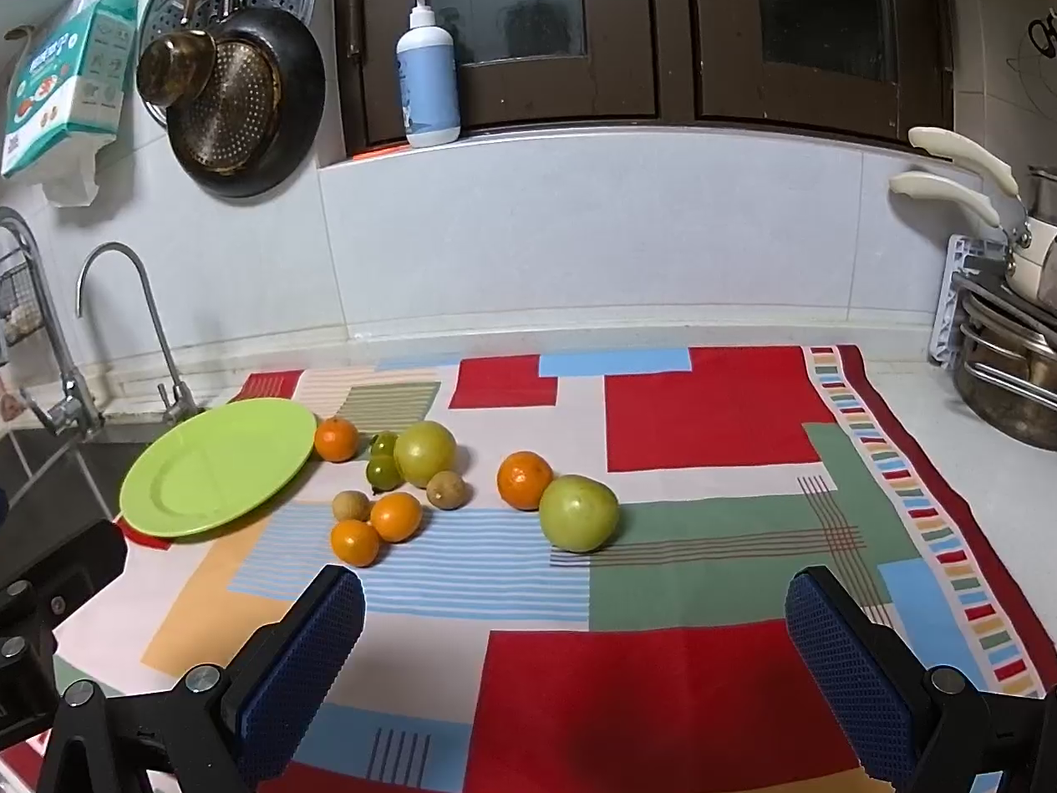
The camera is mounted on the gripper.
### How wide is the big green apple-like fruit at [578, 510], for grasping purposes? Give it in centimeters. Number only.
5

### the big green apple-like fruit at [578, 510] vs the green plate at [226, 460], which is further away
green plate

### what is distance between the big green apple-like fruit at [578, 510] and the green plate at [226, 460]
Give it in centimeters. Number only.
36

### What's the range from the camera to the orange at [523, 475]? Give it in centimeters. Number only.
35

